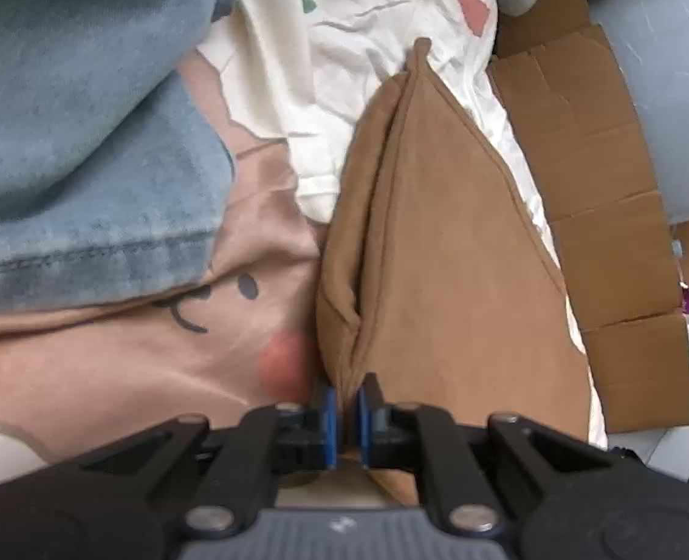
[request] am i right that the spot at 468,18 is further from camera than the spot at 595,25
[reply] Nope.
[request] So how far away from us is the spot at 325,160 in this picture? Use inches.
[reply] 8.7
[request] From the camera's point of view, is the spot at 274,353 more than 4 in away?
[reply] Yep.
[request] Is the spot at 318,41 or is the spot at 661,175 the farther one from the camera?
[reply] spot at 661,175
[request] How far does the camera sit from the spot at 339,14? Use inches.
[reply] 10.2
